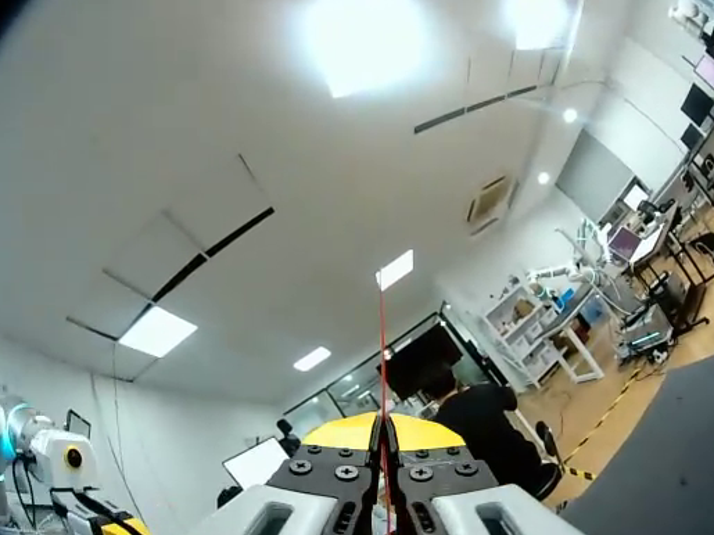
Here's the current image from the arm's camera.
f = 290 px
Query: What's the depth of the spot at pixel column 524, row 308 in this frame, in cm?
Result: 409.7 cm
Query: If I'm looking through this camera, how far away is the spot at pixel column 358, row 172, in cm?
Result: 222.1 cm
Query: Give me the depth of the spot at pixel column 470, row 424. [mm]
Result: 1145 mm
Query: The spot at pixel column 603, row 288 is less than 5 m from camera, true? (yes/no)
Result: Yes
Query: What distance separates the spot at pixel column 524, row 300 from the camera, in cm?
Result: 421.5 cm
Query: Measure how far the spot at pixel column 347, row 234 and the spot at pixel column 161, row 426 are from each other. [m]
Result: 2.912 m
